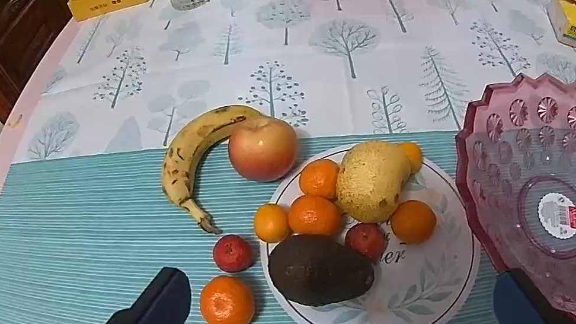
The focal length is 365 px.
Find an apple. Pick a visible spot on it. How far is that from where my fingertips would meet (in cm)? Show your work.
Where the fingertips would meet: at (337, 263), depth ≈ 13.1 cm
Apple: at (263, 149), depth ≈ 31.7 cm
Ahead = object depth - fingertip depth = 31.7 - 13.1 = 18.6 cm
Right of the fingertips ≈ -6.6 cm
Down from the fingertips ≈ -5.1 cm
Straight-line distance = sqrt(ahead^2 + right^2 + down^2) = sqrt(18.6^2 + (-6.6)^2 + (-5.1)^2) = 20.4 cm
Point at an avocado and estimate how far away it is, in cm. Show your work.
Pixel: (320, 271)
Opposite edges: (267, 271), (374, 271)
Span in pixels = 374 - 267 = 107 px
Actual span ≈ 8.4 cm
Depth = focal length * actual span / span in pixels = 365 * 8.4 / 107 = 28.7 cm
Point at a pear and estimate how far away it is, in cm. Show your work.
Pixel: (374, 182)
Opposite edges: (355, 218), (387, 142)
Span in pixels = sqrt((387 - 355)^2 + (218 - 142)^2) = 82 px
Actual span ≈ 6.8 cm
Depth = focal length * actual span / span in pixels = 365 * 6.8 / 82 = 30.3 cm
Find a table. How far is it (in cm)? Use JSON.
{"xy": [341, 46], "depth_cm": 47.0}
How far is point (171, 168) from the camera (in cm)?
33.3
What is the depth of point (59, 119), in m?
0.409
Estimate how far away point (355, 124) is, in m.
0.398
